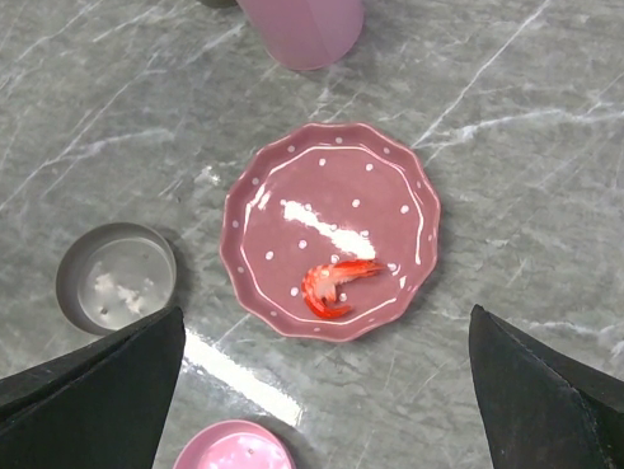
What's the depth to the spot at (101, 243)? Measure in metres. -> 0.498
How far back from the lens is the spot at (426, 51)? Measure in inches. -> 18.5
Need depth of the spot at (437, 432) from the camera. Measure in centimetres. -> 39.0
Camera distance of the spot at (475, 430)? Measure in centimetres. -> 38.3
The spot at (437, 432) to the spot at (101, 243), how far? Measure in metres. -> 0.358
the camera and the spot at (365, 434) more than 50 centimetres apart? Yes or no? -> no
